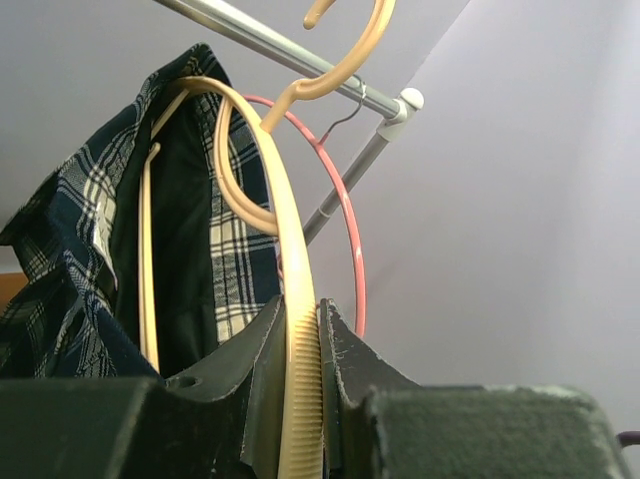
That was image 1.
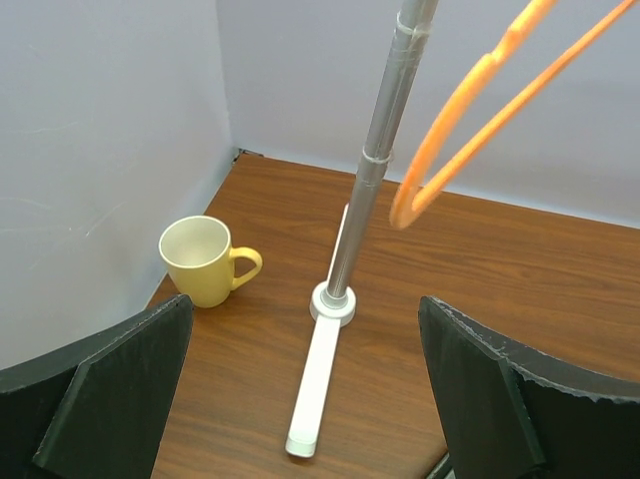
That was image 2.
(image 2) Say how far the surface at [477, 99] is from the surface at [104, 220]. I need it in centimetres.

54 cm.

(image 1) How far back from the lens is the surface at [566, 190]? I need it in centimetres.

66 cm.

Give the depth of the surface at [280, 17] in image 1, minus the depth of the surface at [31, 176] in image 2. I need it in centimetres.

23 cm.

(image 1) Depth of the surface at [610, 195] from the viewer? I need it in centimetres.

62 cm.

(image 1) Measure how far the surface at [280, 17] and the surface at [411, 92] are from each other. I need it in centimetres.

26 cm.

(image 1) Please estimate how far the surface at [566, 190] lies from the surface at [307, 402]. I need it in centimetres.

70 cm.

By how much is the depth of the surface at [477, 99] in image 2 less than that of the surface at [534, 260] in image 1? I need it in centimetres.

10 cm.

